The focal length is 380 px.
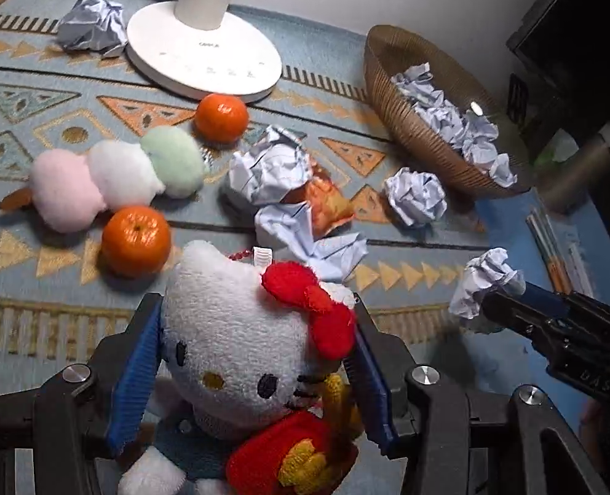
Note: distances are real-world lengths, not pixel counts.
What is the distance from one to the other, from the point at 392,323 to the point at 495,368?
0.454 ft

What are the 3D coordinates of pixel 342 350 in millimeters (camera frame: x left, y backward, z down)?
(-10, -97, 27)

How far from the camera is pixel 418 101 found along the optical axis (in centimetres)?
42.7

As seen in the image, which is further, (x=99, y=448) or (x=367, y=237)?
(x=367, y=237)

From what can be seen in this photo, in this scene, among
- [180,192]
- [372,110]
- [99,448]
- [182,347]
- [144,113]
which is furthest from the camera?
[372,110]

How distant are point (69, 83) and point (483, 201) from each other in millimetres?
482

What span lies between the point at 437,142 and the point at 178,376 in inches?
11.78

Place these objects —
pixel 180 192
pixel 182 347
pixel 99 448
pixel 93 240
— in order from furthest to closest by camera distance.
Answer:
pixel 180 192 → pixel 93 240 → pixel 182 347 → pixel 99 448

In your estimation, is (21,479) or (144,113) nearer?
(21,479)

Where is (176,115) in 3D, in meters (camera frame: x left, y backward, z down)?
(0.100, -0.271, -0.104)

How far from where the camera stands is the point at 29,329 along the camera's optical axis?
6.06 inches

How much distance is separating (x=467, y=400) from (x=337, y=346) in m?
0.04

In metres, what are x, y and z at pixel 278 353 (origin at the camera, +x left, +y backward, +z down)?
(0.006, -0.096, 0.028)

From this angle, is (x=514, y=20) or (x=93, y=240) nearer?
(x=93, y=240)

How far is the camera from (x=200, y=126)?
26.2 centimetres

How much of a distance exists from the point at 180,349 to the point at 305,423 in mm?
41

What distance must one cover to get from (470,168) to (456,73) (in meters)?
0.26

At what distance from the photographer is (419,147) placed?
0.34 meters

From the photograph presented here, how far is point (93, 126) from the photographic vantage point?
22.8 cm

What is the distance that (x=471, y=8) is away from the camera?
428mm

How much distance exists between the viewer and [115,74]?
0.849 ft

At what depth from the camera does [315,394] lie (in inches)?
4.02

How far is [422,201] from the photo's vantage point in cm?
31.8
